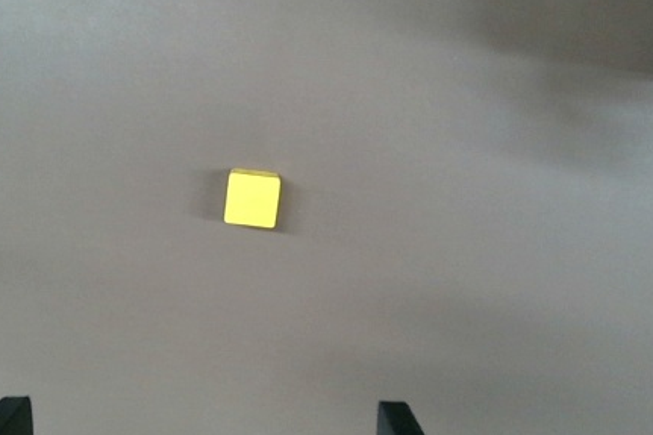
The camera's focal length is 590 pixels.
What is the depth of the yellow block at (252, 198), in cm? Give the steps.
Physical size ≈ 5.4 cm
Edge pixels: (249, 224), (256, 170)
Apparent size = √((256 - 249)² + (224 - 170)²) = 54 px
Distance from the camera = focal length × physical size / apparent size = 590 × 5.4 / 54 = 59.0 cm
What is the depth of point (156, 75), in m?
0.604
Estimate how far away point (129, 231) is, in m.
0.631
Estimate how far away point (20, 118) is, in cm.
61.7
